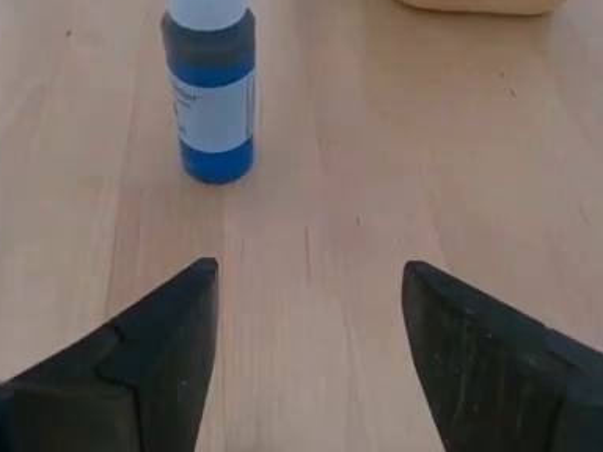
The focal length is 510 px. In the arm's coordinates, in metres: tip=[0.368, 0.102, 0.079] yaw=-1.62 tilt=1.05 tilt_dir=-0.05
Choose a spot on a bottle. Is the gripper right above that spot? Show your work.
Bottle: at (211, 74)
Where the gripper would land: (293, 417)
Gap right in the image ≈ -0.031 m
Gap up in the image ≈ 0.103 m
Image right, in the arm's axes = (cos(yaw), sin(yaw)) = (cos(-1.62), sin(-1.62)) = (-0.049, -0.999)
Image up, in the arm's axes = (-sin(yaw), cos(yaw)) = (0.999, -0.049)
Move = gap right · image right + gap up · image up = -0.031 · (-0.049, -0.999) + 0.103 · (0.999, -0.049) = (0.104, 0.026) m
New position = tip + move = (0.368, 0.102) + (0.104, 0.026) = (0.472, 0.128) m
Length of the move = √(0.104² + 0.026²) = 0.107 m
Lined up (within 0.02 m)? 0.107 ≥ 0.02, so no
